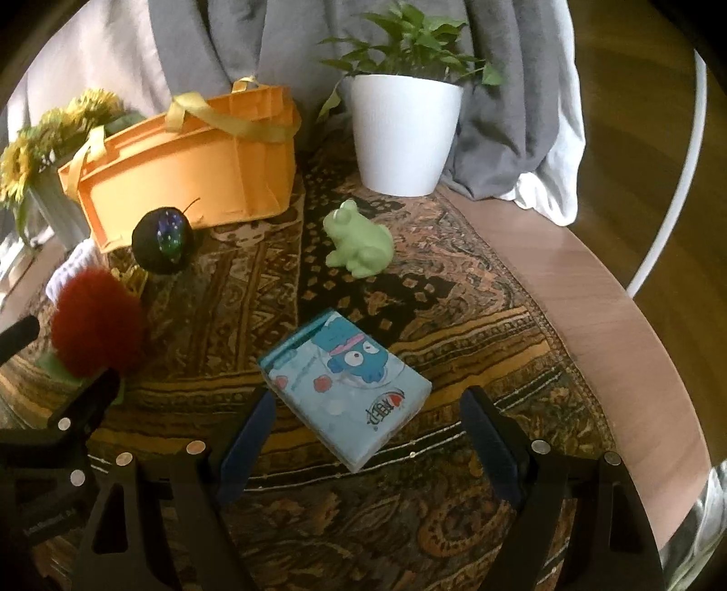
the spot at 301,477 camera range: 113 mm
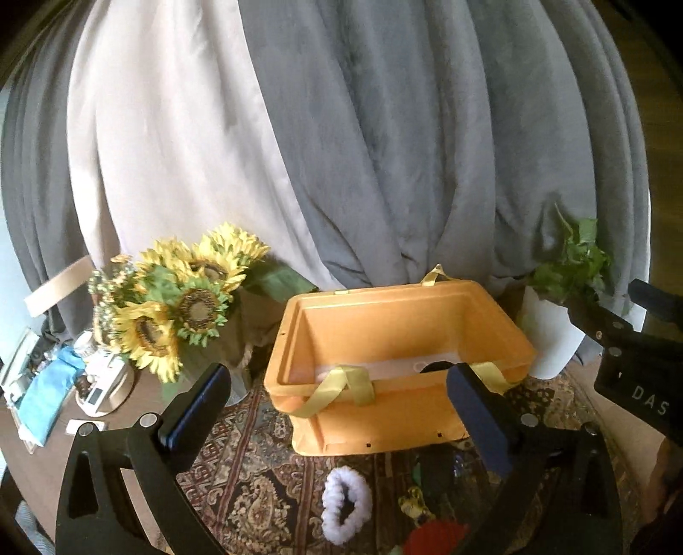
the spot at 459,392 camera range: 92 mm
